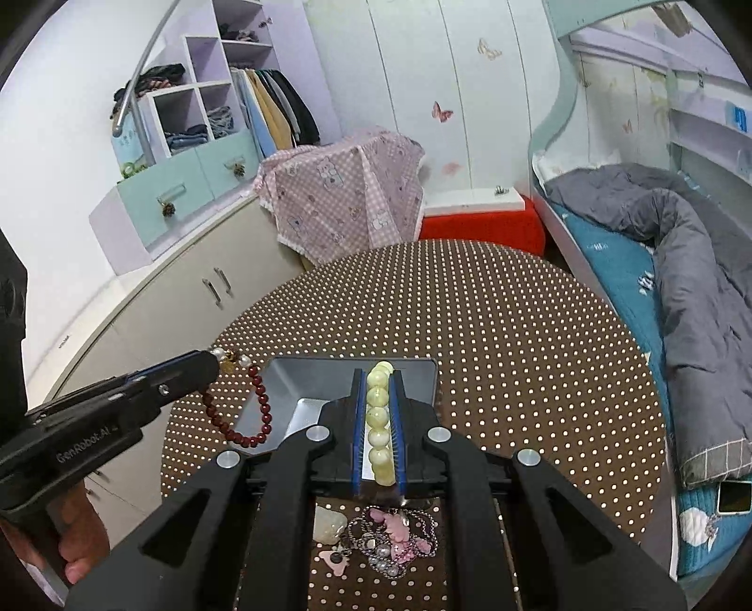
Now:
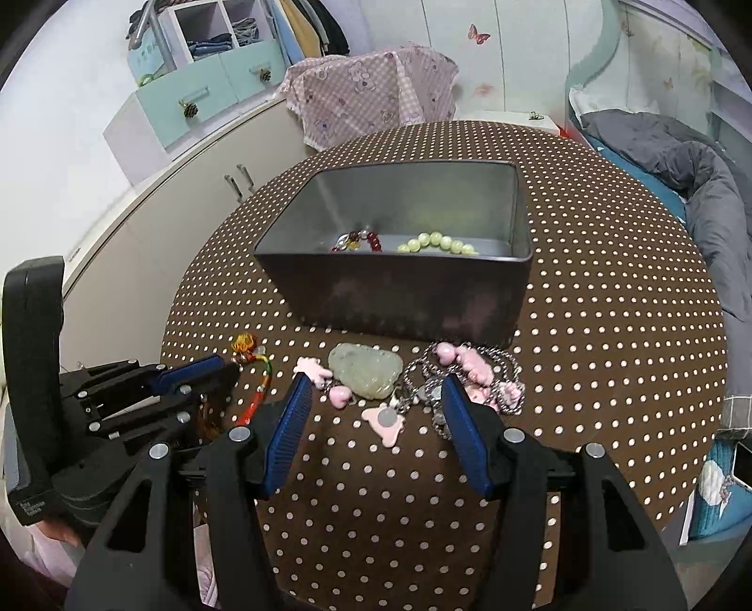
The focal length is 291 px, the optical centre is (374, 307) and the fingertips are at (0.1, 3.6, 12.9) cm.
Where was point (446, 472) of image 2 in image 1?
[380, 592]
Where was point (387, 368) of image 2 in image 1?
[336, 523]
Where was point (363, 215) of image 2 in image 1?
[315, 386]
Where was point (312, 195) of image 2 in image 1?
[271, 376]
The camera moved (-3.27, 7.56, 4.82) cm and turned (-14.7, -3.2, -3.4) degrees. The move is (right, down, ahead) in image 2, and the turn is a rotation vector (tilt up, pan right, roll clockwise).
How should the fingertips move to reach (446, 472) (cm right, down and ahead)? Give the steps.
Match in image 1: (380, 592)
Lens distortion: too large to triangulate
Depth by eye ~ 11.8 cm
Right of the camera ~ 3.4 cm
Down from the camera ~ 7.8 cm
Offset = (right, down, depth) - fingertips = (3.4, 7.8, 11.8) - (0.1, 3.6, 12.9) = (3.3, 4.2, -1.1) cm
Between the fingers? no
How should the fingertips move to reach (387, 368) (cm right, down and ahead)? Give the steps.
Match in image 1: (336, 523)
Lens distortion: too large to triangulate
Depth by eye ~ 15.3 cm
Right of the camera = (x - centre x) * depth / focal length = (387 - 374) * 15.3 / 291 = 0.7 cm
Down from the camera = (y - centre y) * depth / focal length = (368 - 307) * 15.3 / 291 = 3.2 cm
Offset = (right, down, depth) - fingertips = (0.7, 3.2, 15.3) - (0.1, 3.6, 12.9) = (0.6, -0.4, 2.4) cm
Between the fingers? no
